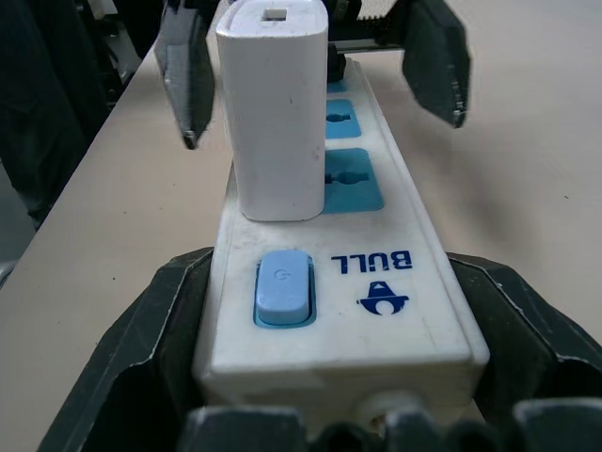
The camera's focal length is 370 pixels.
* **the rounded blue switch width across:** 0.4 in.
